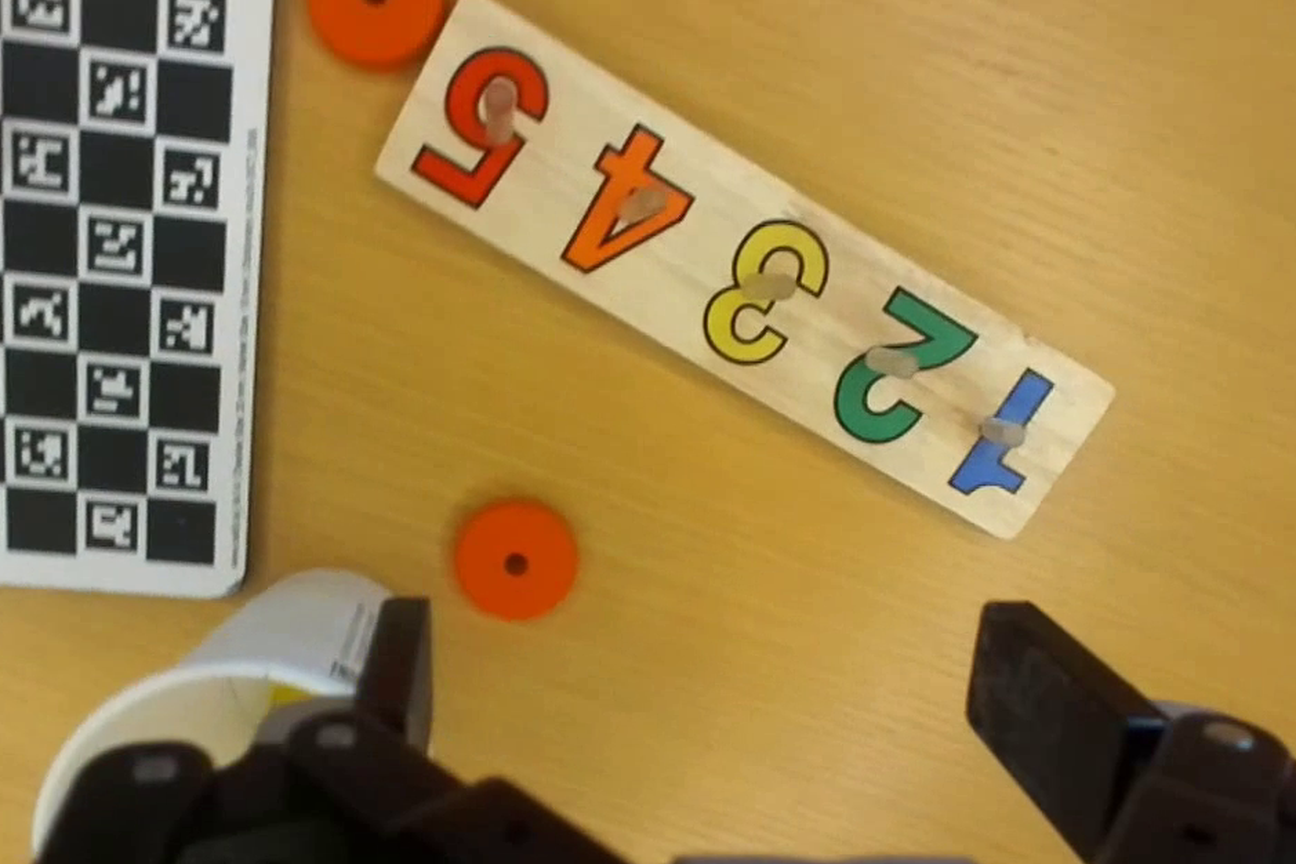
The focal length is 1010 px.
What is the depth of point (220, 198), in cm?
27.8
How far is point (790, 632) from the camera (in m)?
0.32
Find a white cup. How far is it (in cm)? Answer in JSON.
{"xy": [276, 630], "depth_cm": 23.9}
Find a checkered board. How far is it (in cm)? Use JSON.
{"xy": [42, 326], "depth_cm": 28.3}
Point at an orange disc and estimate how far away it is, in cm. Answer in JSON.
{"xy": [518, 591], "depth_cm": 30.5}
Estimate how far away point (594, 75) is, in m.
0.27
